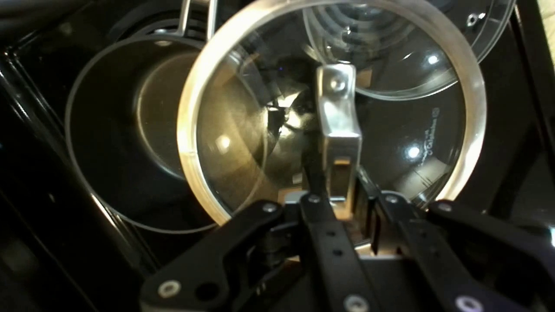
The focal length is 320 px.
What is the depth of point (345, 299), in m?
0.07
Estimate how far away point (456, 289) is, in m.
0.07
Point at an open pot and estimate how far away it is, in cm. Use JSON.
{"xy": [109, 138], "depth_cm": 32.4}
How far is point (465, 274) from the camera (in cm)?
7.9
